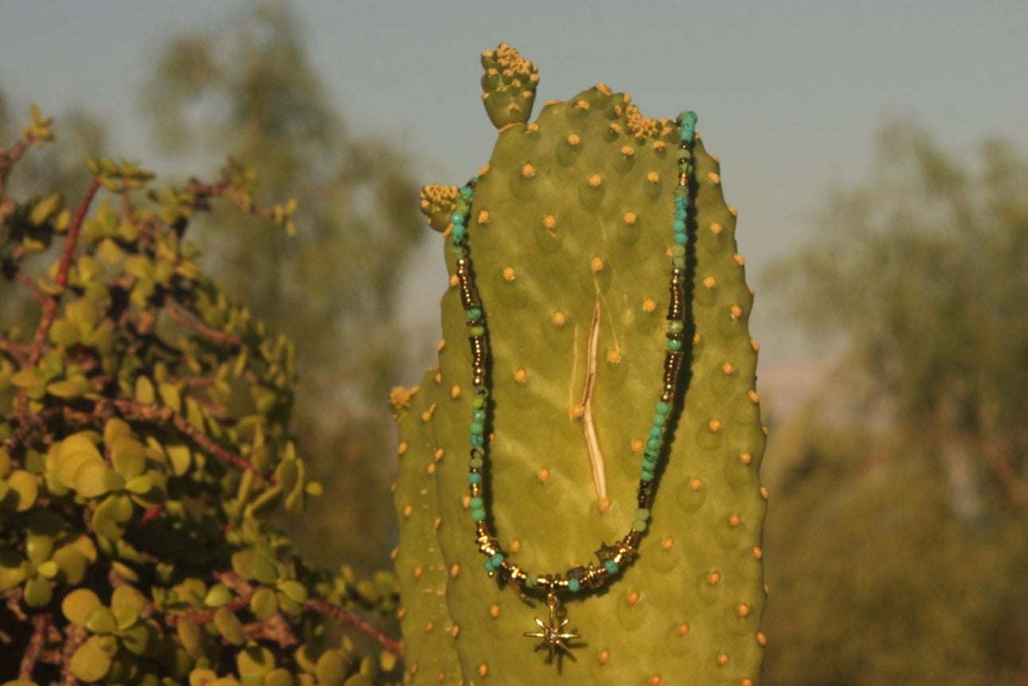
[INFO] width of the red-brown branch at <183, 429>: 0.5 centimetres
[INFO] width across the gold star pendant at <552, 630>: 1.6 centimetres
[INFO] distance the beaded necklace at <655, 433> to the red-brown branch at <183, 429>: 17.4 centimetres
